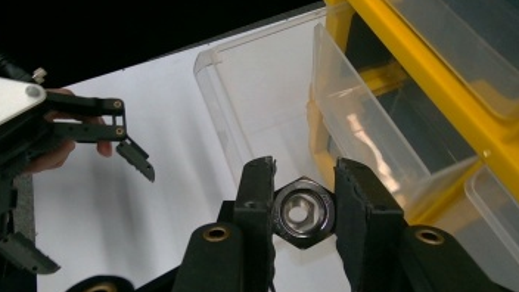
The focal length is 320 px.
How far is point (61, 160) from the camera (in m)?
0.27
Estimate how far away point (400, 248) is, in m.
0.07
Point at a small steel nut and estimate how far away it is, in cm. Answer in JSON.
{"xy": [304, 210], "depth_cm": 9.5}
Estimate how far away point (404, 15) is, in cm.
15.2
